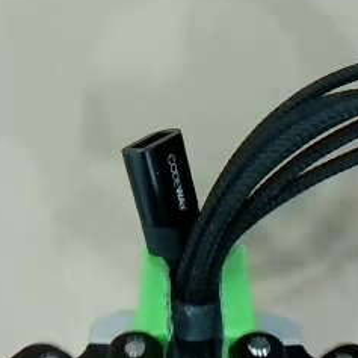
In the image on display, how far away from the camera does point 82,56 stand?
0.682 feet

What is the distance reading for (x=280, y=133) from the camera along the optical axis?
0.131m

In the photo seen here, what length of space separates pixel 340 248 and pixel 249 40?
0.095 metres

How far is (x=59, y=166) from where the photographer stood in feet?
0.713

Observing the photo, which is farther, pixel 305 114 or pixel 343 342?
pixel 343 342

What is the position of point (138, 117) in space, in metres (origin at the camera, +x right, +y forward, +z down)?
(-0.016, 0.213, -0.024)

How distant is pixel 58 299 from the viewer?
23.0 centimetres

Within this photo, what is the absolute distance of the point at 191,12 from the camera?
0.671ft

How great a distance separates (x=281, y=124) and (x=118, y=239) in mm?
112

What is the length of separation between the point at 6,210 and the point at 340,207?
13.8 cm

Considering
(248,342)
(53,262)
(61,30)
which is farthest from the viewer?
(53,262)

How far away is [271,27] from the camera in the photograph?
0.206 metres

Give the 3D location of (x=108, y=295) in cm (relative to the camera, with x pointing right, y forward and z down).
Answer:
(-3.0, 22.9, 5.0)

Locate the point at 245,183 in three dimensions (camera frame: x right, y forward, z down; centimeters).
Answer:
(1.6, 13.5, 0.1)

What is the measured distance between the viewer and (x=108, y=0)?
8.00 inches

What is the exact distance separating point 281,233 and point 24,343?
124mm

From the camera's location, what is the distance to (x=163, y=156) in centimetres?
13.7

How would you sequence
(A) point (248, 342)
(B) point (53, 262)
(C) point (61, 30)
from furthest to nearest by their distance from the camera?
(B) point (53, 262), (C) point (61, 30), (A) point (248, 342)

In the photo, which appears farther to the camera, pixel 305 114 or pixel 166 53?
pixel 166 53

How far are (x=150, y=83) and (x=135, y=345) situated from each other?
123 millimetres

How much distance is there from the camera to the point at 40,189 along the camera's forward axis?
0.219 meters

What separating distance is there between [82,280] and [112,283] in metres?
0.013

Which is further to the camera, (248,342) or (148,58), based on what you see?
(148,58)
